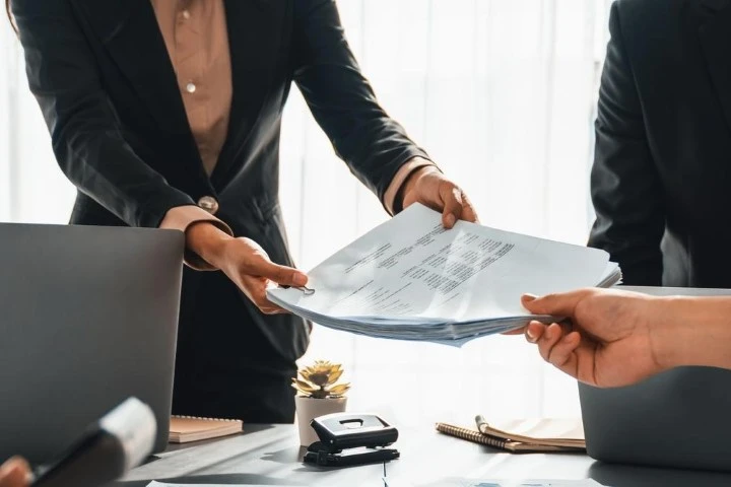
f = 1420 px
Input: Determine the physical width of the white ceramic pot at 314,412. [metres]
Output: 0.064 m.
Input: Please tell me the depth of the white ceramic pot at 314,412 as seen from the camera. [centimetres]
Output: 163.1 cm.
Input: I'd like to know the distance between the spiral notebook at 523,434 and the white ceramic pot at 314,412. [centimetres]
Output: 24.0 cm.
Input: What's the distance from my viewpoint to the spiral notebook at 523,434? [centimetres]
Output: 161.7 cm.
